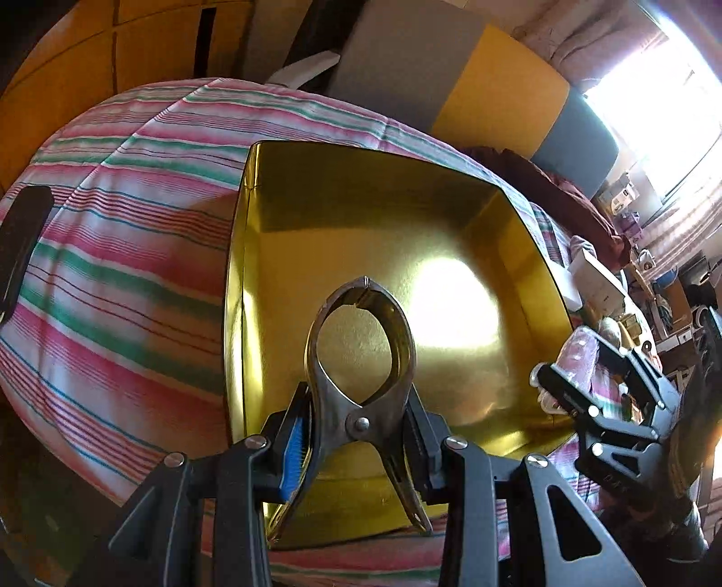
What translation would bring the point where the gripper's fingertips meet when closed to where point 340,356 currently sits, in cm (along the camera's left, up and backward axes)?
(1.0, 0.6, -5.4)

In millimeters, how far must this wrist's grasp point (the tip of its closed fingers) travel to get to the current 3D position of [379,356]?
64

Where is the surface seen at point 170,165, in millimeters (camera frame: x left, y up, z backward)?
(191, 154, -206)

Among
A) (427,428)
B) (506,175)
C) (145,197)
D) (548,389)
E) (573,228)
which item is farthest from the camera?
(506,175)

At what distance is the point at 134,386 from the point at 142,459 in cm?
4.6

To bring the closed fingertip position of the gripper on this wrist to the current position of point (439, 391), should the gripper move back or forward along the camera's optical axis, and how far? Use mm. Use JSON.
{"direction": "forward", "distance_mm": 61}

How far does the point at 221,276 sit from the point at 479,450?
0.184 metres

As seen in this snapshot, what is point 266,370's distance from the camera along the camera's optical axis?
16.2cm

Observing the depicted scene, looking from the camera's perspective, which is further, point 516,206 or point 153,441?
point 516,206

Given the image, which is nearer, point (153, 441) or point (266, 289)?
point (153, 441)

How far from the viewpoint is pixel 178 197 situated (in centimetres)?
19.4

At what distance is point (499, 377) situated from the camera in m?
0.213

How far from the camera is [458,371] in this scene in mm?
204

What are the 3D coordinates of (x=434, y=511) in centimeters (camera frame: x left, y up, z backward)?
(-4.3, -10.5, -11.6)

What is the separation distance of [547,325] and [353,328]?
0.195 m

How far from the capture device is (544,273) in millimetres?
229

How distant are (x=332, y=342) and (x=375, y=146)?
0.892 feet

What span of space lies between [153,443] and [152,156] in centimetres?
28.3

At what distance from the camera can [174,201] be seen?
0.627 ft

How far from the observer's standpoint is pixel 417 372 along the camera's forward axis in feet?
0.633

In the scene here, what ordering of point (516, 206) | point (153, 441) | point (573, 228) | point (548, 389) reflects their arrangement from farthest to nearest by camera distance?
point (573, 228) → point (516, 206) → point (548, 389) → point (153, 441)

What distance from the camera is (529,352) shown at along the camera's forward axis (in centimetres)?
23.7

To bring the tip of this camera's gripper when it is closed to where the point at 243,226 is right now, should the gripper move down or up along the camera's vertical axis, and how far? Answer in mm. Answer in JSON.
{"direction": "up", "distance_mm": 98}

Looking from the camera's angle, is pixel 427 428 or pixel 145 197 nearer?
pixel 427 428

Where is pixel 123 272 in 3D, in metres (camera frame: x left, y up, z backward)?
(0.173, 0.032, -0.151)

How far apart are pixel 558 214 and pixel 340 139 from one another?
50.4cm

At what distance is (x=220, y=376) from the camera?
0.496ft
